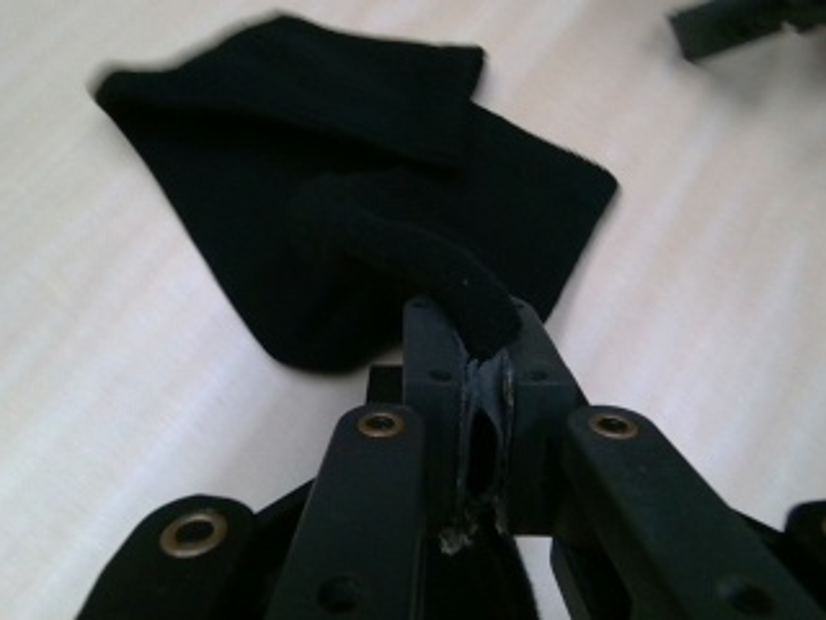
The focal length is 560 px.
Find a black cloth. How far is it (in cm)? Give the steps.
Pixel: (246, 117)
Opposite edges: (213, 271), (469, 101)
Apparent size = √((469 - 213)² + (271 - 101)²) = 307 px
Actual size ≈ 12.2 cm
Distance from the camera = focal length × actual size / apparent size = 560 × 12.2 / 307 = 22.3 cm
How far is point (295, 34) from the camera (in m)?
0.24
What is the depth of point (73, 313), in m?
0.19
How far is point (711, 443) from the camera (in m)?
0.19
